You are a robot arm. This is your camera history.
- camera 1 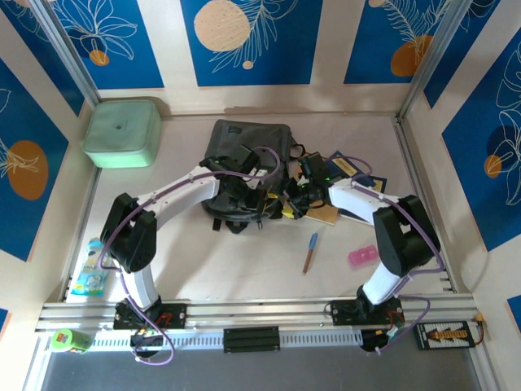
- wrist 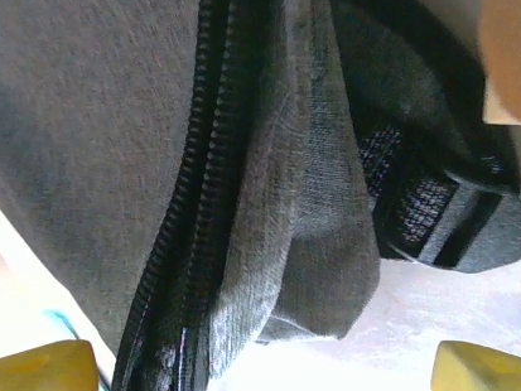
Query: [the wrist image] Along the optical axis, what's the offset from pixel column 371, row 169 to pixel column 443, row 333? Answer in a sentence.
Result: Pixel column 443, row 333 is farther from the camera than pixel column 371, row 169 by 2.8cm.
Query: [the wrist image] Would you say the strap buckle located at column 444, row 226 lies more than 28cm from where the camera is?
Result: no
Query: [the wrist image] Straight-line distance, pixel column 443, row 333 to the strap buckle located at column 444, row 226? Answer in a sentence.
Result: distance from pixel column 443, row 333 to the strap buckle located at column 444, row 226 is roughly 5.4cm
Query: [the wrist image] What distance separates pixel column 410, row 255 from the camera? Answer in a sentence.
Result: The camera sees pixel column 410, row 255 at a depth of 13.5cm.
